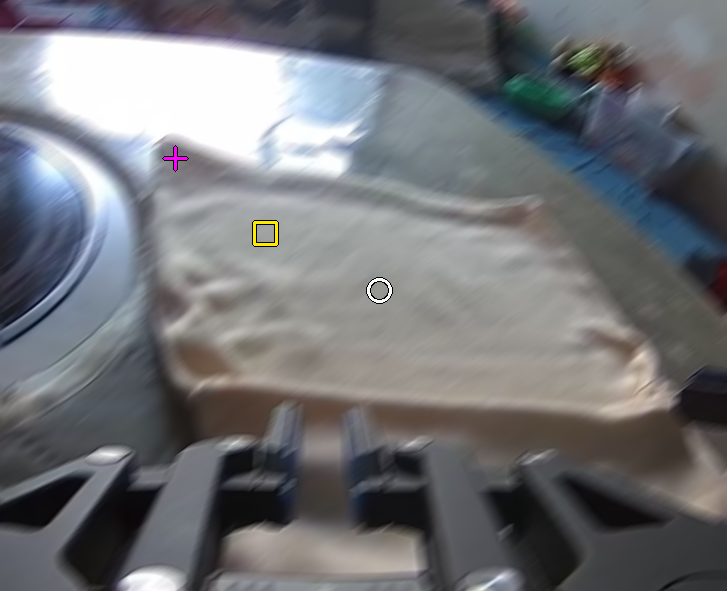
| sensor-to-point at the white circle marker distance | 29.9cm. |
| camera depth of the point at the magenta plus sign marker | 32.1cm. |
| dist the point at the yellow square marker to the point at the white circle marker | 6.8cm. |
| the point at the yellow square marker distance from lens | 30.4cm. |
